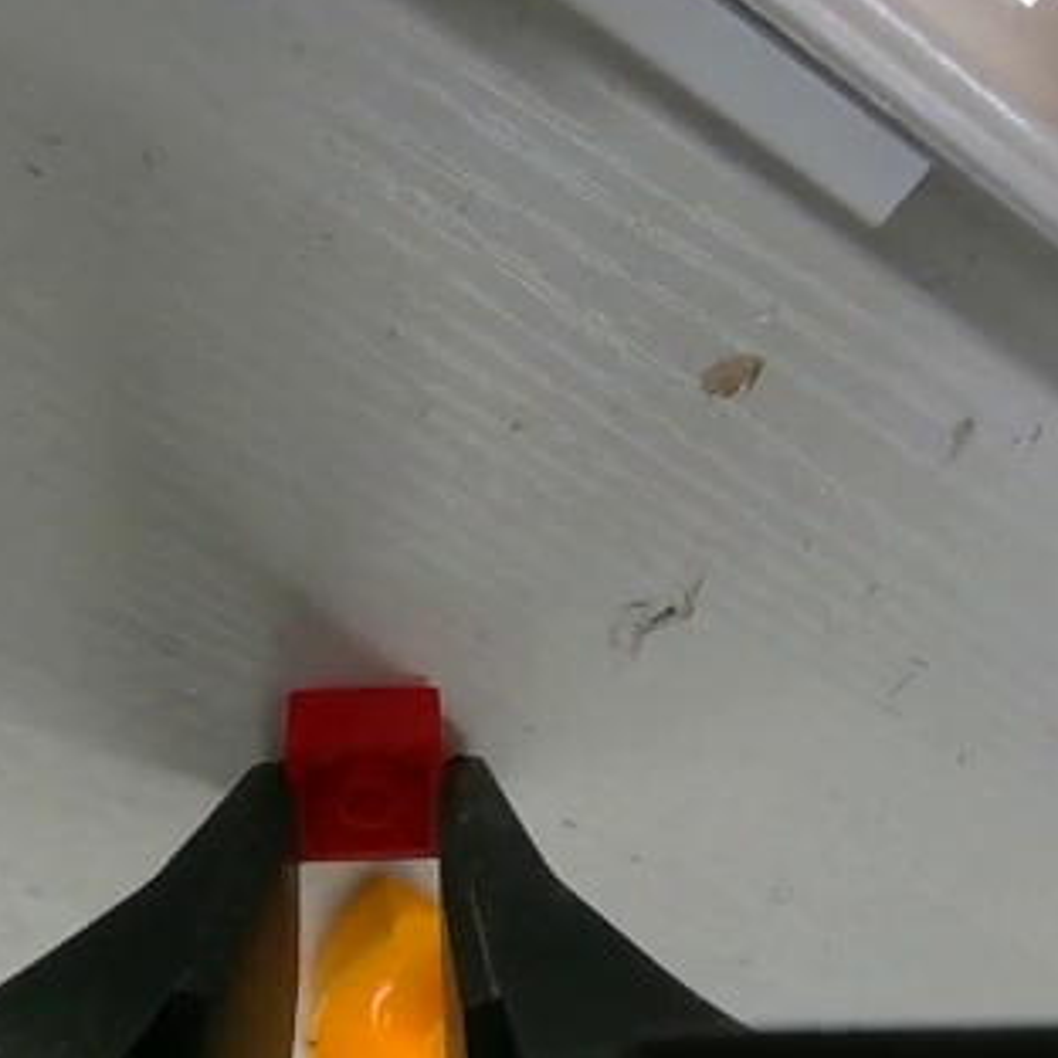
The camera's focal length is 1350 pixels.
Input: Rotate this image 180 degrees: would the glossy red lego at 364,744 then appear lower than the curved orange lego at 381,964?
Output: yes
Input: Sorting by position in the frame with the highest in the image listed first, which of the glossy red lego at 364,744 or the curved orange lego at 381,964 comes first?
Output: the glossy red lego
